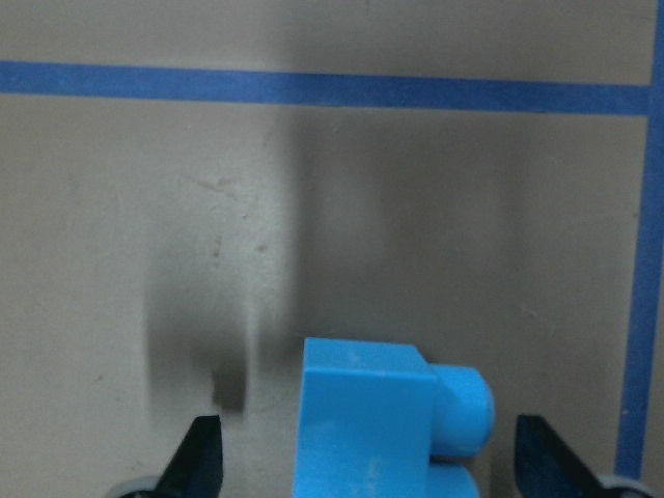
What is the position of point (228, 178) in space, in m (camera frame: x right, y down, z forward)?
(-0.034, -0.023, 0.157)

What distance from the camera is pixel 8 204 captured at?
6.10 inches

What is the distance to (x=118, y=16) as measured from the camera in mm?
150

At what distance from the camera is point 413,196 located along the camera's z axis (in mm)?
159

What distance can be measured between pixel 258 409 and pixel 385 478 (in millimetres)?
51

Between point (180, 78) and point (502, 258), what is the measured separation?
12.1 centimetres

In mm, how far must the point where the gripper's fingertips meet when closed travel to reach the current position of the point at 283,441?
32

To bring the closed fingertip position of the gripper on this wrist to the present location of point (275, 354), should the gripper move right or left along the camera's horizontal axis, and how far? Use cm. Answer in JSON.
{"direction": "left", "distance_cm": 3.3}

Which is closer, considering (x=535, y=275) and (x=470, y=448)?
(x=470, y=448)

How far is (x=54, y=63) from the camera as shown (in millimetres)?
151

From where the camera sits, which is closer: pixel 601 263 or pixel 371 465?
pixel 371 465

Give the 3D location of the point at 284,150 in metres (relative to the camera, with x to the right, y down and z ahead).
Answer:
(-0.016, -0.033, 0.156)

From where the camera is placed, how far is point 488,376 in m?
0.17

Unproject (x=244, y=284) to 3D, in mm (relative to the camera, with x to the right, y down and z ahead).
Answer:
(-30, 11, 161)

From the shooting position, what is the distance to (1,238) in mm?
156

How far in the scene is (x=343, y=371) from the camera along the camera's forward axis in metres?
0.13

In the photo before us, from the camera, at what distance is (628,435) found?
0.17 m

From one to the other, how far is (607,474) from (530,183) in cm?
10.9

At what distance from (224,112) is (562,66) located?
11.1 centimetres

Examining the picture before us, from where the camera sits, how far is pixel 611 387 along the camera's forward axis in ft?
0.56

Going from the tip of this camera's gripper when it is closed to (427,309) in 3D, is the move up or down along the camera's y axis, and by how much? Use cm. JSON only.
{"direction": "up", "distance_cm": 3.7}

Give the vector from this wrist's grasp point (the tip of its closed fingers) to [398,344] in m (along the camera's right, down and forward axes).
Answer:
(0.009, -0.026, 0.002)

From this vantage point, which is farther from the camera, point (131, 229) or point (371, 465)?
point (131, 229)

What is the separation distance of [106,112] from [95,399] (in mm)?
95

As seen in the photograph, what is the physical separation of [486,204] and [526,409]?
74mm
